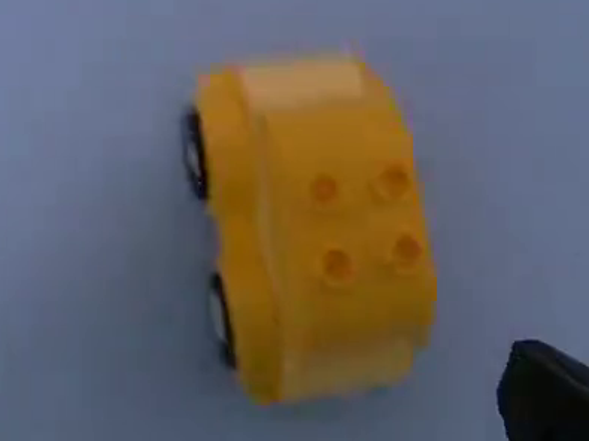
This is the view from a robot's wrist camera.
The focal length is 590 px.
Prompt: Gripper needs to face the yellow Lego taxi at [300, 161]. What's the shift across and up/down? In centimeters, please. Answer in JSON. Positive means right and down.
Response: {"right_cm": 1.6, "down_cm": -1.8}

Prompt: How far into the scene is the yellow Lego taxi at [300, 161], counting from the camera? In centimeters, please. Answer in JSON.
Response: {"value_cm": 12.7}

